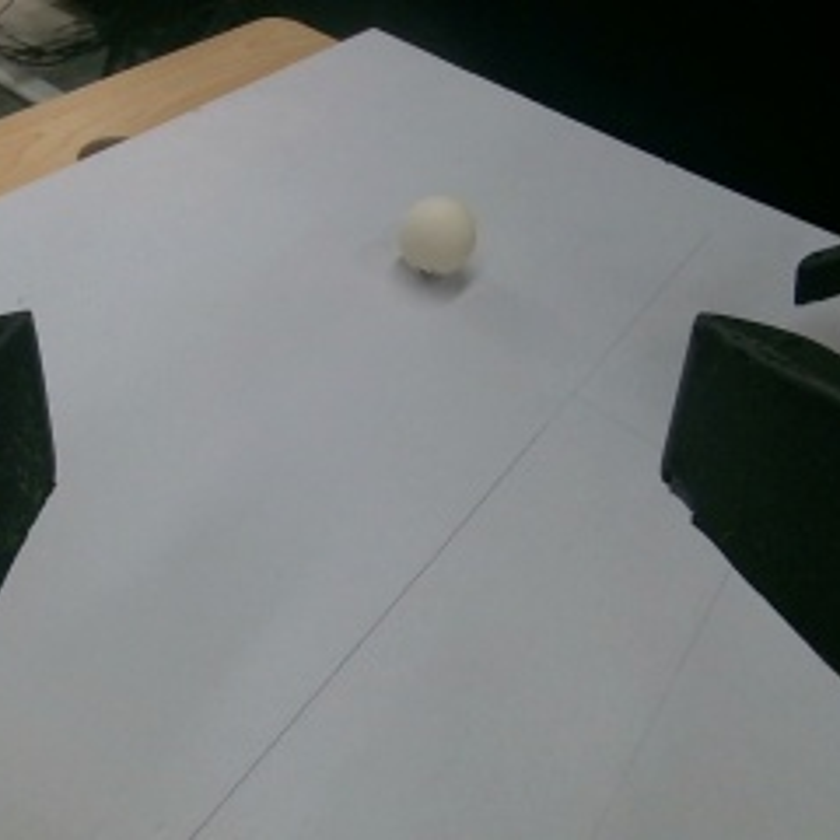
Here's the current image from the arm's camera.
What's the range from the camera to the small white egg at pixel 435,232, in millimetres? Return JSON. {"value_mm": 377}
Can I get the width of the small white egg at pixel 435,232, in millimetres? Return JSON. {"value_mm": 37}
